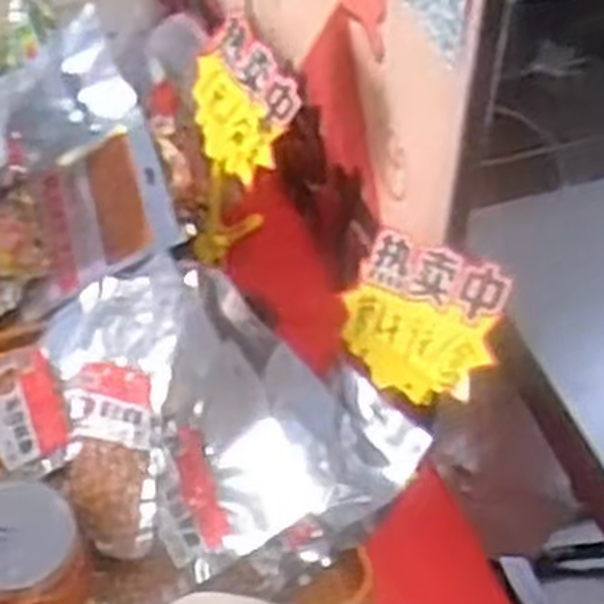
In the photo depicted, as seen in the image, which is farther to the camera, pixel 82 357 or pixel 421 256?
pixel 82 357

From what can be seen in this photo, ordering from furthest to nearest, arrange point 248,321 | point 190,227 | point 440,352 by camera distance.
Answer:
point 190,227 → point 248,321 → point 440,352

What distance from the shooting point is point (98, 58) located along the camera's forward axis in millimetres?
1287

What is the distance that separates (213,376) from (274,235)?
0.37 metres

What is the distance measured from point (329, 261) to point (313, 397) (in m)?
0.35

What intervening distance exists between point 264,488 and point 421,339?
0.16m

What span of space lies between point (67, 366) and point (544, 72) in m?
1.85

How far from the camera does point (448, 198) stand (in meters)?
0.96

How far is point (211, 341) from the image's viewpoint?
0.99m

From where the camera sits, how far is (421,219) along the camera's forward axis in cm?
101.6

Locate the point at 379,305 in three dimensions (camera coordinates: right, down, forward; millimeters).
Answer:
(59, 4, 918)

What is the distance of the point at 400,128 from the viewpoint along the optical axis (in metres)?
1.03

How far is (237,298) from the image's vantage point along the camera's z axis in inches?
40.32

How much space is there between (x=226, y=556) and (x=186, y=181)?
17.37 inches

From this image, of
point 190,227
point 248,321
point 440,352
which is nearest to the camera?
point 440,352

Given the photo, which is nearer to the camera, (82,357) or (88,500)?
(88,500)

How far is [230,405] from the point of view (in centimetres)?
93.9

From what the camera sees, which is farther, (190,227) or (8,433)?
(190,227)

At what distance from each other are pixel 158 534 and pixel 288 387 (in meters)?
0.16

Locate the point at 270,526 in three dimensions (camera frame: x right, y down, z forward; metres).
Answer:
(-0.022, 0.163, 0.848)

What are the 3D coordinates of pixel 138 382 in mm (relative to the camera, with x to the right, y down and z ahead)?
(-128, 63, 913)

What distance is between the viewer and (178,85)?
1.23m

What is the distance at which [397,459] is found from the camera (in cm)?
87.8
